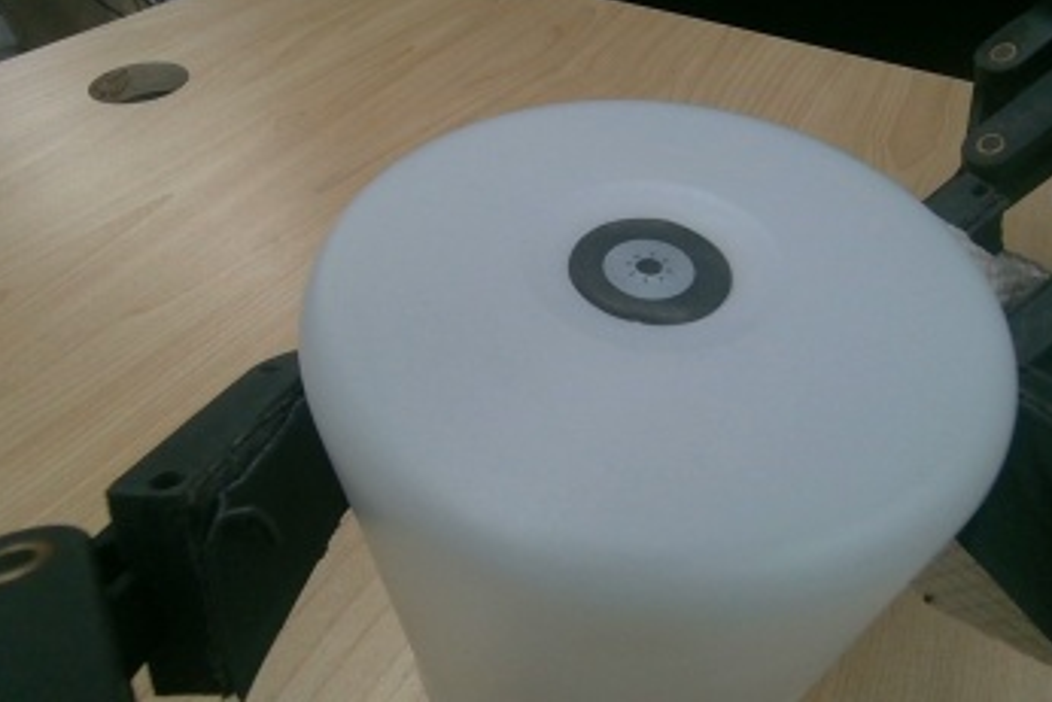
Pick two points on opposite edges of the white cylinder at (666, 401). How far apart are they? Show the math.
Real size ≈ 6.7 cm
Edges: (311, 401), (1013, 401)
Apparent size = 1013 - 311 = 702 px
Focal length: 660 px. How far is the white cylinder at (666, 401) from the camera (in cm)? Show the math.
Depth = focal length * real size / apparent size = 660 * 6.7 / 702 = 6.3 cm
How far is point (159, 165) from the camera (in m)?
0.303
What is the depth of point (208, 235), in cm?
26.9
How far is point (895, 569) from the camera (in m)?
0.054
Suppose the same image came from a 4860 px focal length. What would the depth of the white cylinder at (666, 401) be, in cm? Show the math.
Depth = focal length * real size / apparent size = 4860 * 6.7 / 702 = 46.4 cm
